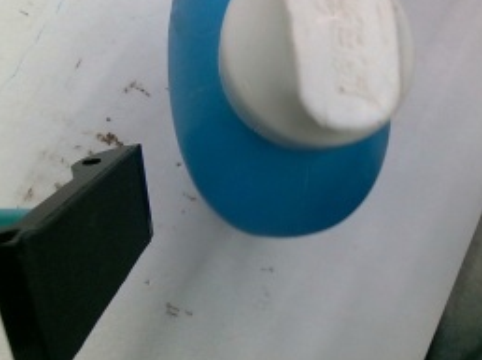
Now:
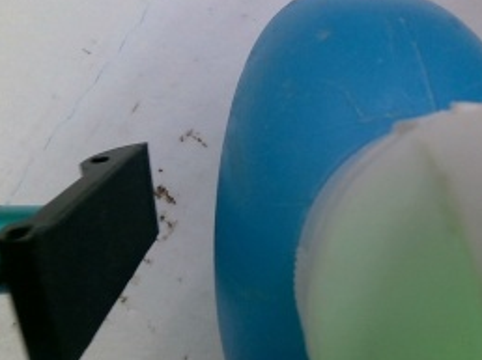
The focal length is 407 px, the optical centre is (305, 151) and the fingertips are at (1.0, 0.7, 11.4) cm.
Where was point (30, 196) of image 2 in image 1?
out of view
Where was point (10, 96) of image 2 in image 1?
out of view
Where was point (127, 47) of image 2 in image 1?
[65, 8]
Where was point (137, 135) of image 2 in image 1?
[82, 88]
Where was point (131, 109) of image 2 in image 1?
[75, 65]
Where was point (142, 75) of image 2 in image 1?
[82, 33]
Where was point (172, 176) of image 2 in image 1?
[120, 124]
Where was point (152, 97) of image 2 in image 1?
[94, 53]
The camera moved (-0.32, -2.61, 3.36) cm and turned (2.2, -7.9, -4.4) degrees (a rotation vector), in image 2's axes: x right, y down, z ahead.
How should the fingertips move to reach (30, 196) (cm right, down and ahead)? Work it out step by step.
Same point in image 1: out of view, so can't triangulate
Estimated depth ≈ 20.0 cm
Right of the camera = (x - centre x) × depth / focal length = (30 - 305) × 20.0 / 407 = -13.5 cm
Down from the camera = (y - centre y) × depth / focal length = (196 - 151) × 20.0 / 407 = 2.2 cm
From the fingertips = (right, down, depth) - fingertips = (-13.5, 2.2, 20.0) - (1.0, 0.7, 11.4) = (-14.5, 1.5, 8.6) cm
Between the fingers? no
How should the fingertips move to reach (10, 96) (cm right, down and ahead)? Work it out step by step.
Same point in image 1: out of view, so can't triangulate
Estimated depth ≈ 20.3 cm
Right of the camera ≈ -14.9 cm
Down from the camera ≈ -2.8 cm
From the fingertips = (right, down, depth) - fingertips = (-14.9, -2.8, 20.3) - (1.0, 0.7, 11.4) = (-15.9, -3.5, 8.9) cm
Between the fingers? no
